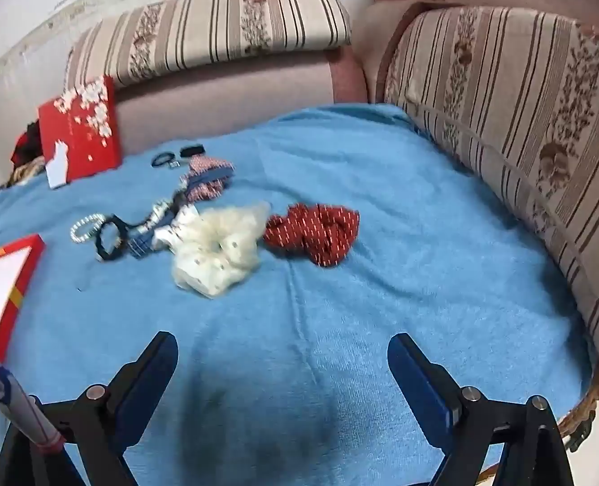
Which one's further back, point (511, 197) or point (447, 274)?
point (511, 197)
Point (379, 308) is how far from the camera? Give it in cm.
24.0
Estimate the distance between the camera and point (83, 184). Give it in cm.
48.5
Point (149, 378) — depth? Give it in cm.
7.7
Work out how far point (232, 216) is from the camera's viewpoint. Give it in cm.
30.9
How far is point (251, 191) from where the picture was taken? Give it in cm.
39.1
